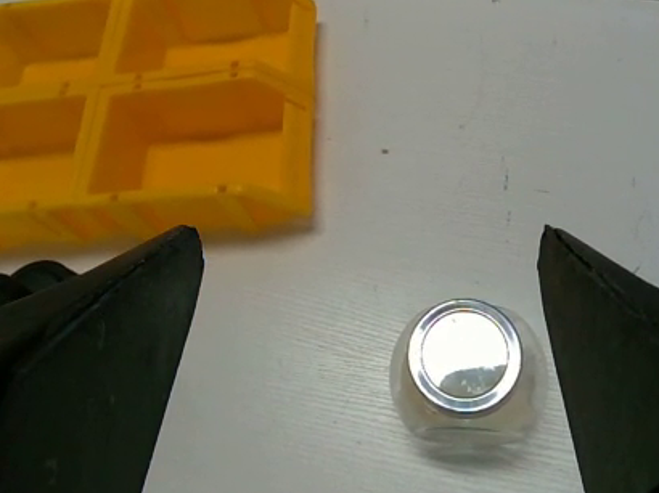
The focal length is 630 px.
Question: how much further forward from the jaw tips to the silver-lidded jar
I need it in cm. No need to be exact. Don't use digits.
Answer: six centimetres

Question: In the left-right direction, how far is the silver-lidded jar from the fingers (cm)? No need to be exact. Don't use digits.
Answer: right by five centimetres

